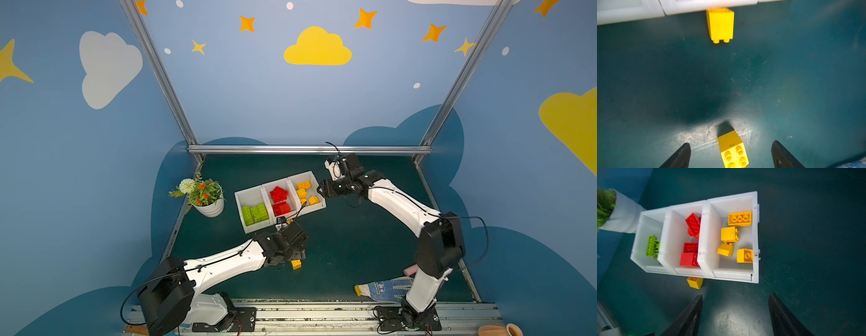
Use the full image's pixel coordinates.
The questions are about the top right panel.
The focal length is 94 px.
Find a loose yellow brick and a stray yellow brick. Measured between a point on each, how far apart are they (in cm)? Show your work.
Loose yellow brick: pixel (732, 149), depth ≈ 12.5 cm
Stray yellow brick: pixel (720, 24), depth ≈ 12.2 cm
Difference in the image plane ≈ 15.4 cm
Depth difference = 12.5 - 12.2 = 0.3 cm
Distance = √(difference in the image plane² + depth difference²) = √(15.4² + 0.3²) = 15.4 cm
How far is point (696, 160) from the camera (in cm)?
14.9
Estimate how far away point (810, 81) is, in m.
0.198
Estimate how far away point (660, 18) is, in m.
0.127
